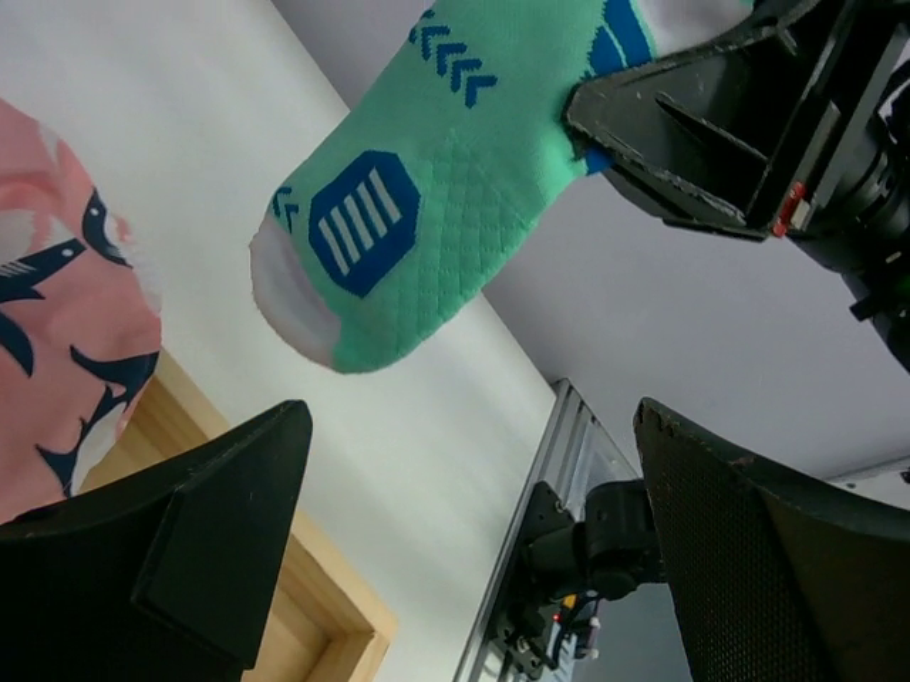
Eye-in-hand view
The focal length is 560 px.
Operator: To push the pink cloth at <80, 326> off the farther of the photo's left and right edges, which side of it do I poke, right or left?
Robot: left
Operator: To push the pink cloth at <80, 326> aside, should the gripper travel along the left or right part of the frame?
Robot: left
